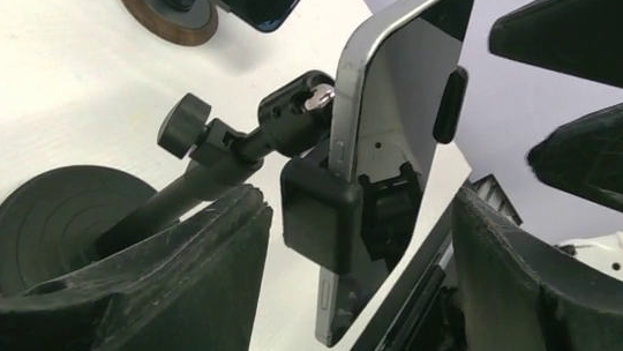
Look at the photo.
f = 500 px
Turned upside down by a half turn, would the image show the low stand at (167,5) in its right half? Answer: yes
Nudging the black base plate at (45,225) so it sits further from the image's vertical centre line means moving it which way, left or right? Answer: left
